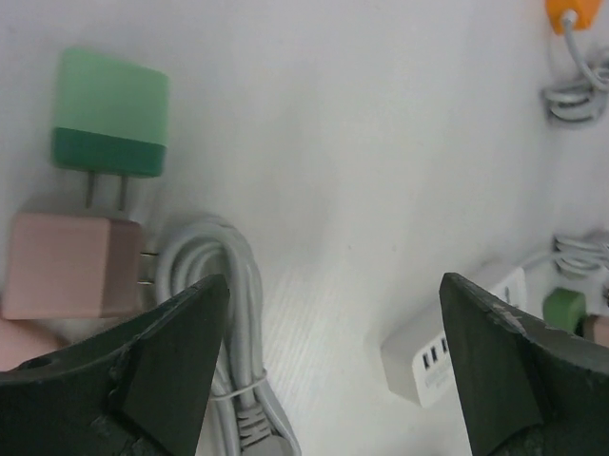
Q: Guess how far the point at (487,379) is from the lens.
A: about 9.9 cm
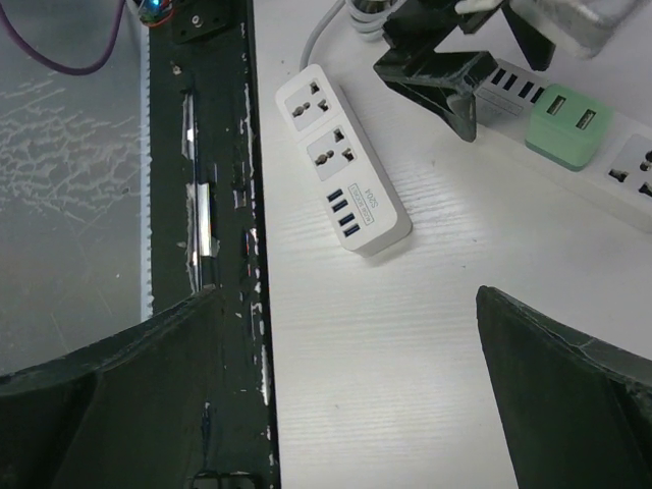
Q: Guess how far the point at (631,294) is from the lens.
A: about 27.3 cm
